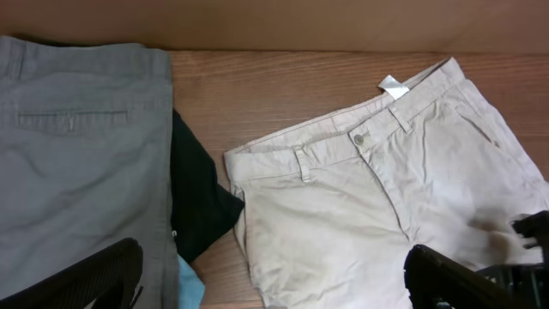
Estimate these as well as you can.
Suppose the button at (x=358, y=140) was the goal and the gripper had been traveling to the right as the camera sees it. Has it stopped short or overshot?
stopped short
Suppose the left side of the image were blacked out. Would the part of the beige fabric at (x=416, y=168) be hidden?
no
Suppose the button at (x=358, y=140) gets flicked horizontally so it crosses the whole picture before leaving. Does it go right or left?
left
Pulling the beige fabric at (x=416, y=168) to centre it in the picture: is the trailing edge its left or right side?
right
